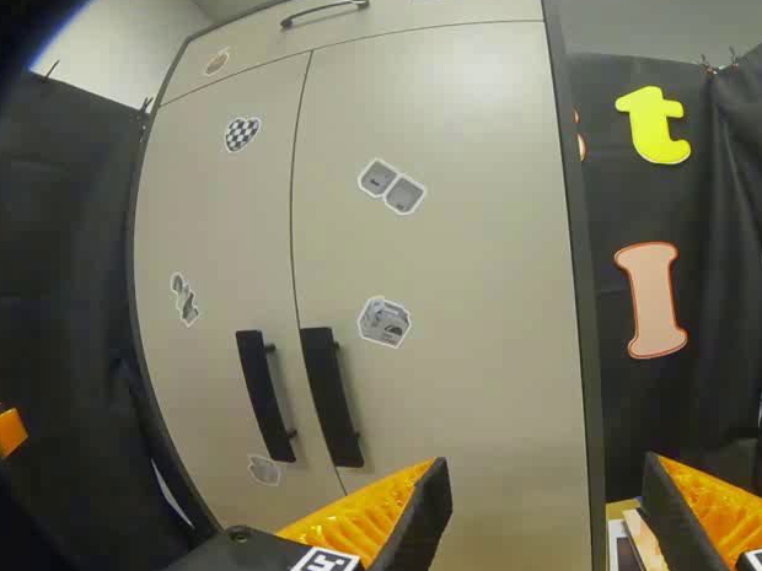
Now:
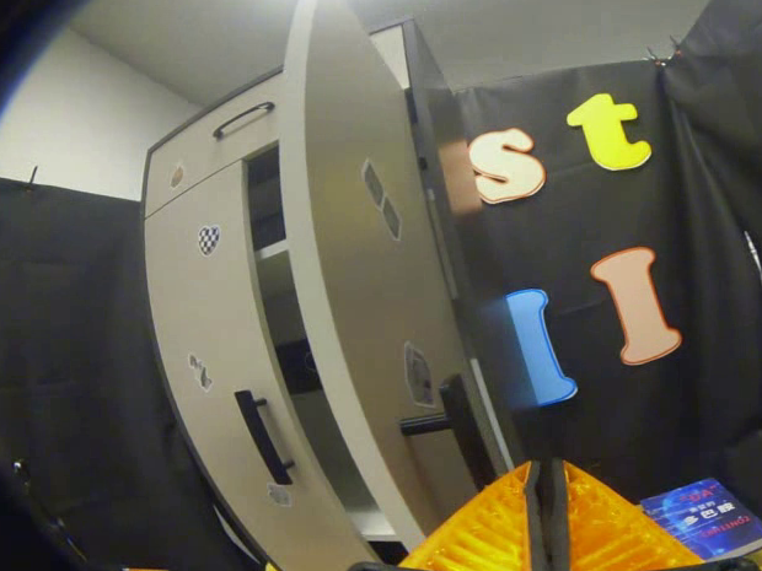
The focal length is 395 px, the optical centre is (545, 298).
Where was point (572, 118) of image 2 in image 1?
[620, 103]
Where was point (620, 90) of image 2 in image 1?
[670, 87]
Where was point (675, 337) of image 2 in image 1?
[682, 336]
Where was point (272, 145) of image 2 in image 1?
[353, 43]
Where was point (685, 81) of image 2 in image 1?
[736, 93]
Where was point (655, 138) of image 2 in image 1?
[696, 139]
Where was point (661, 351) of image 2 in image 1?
[667, 349]
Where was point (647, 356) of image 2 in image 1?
[653, 352]
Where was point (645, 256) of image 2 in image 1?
[668, 252]
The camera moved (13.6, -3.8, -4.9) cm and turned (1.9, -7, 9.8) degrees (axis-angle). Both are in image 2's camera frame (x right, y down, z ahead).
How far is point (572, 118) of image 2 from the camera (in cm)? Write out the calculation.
Same point in image 1: (620, 103)
Lens distortion: too large to triangulate
Estimated depth ≈ 93.7 cm
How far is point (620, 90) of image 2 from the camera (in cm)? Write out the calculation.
Same point in image 1: (670, 87)
Lens distortion: too large to triangulate
Estimated depth ≈ 95.0 cm
